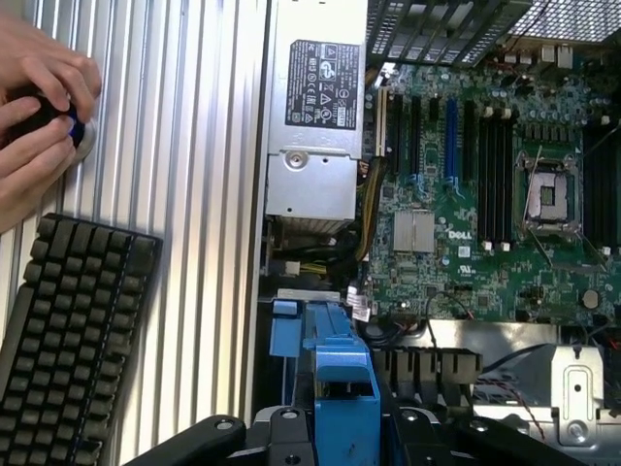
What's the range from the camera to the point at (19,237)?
41.1 centimetres
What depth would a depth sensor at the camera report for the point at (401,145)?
41.2 centimetres
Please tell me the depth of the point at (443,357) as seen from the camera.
33.1 centimetres
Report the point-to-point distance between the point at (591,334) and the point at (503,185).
17.5 centimetres
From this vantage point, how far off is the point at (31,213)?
41.3 centimetres
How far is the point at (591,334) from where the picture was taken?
38.3 centimetres
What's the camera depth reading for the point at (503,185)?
41.9 centimetres
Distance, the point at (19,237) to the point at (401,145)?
42.6 centimetres
